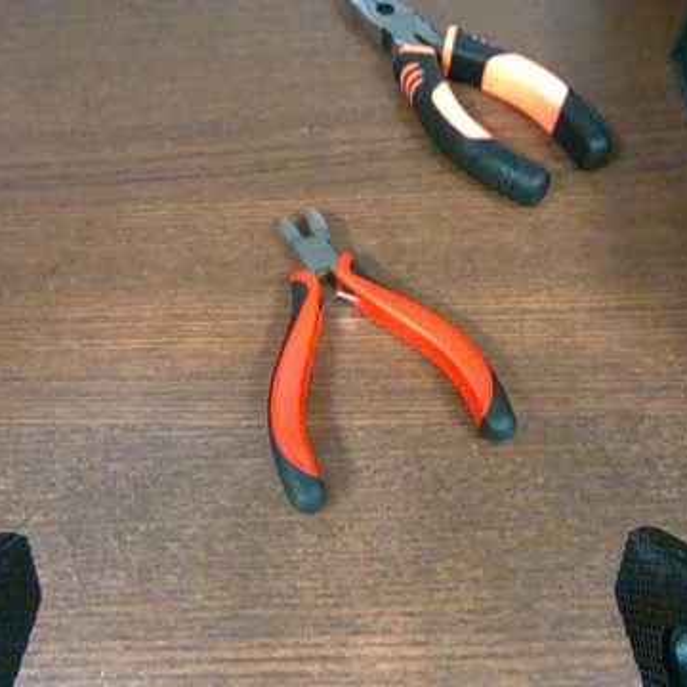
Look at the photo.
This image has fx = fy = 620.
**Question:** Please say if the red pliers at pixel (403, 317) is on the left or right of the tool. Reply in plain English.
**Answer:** Confirmed: right.

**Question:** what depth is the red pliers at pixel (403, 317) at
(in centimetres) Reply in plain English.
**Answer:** Maybe 20.3 cm.

